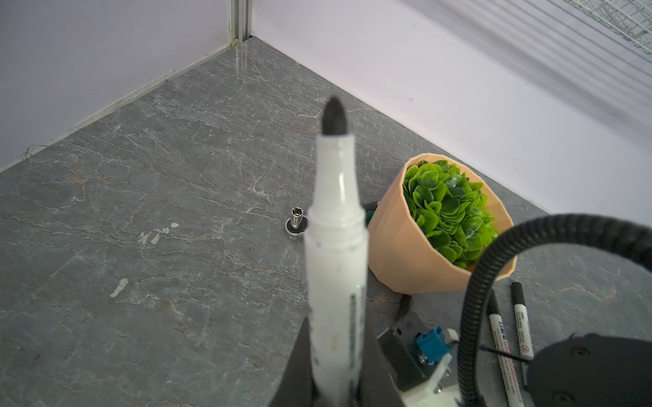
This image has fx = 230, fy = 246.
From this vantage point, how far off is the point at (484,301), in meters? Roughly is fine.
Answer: 0.12 m
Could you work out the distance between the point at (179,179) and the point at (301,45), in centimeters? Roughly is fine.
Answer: 38 cm
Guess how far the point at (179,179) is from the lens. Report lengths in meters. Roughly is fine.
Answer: 0.28 m
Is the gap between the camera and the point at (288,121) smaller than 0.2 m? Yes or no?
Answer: no
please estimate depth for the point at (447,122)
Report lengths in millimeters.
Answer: 496 mm
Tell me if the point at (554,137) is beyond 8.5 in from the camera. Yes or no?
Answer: yes
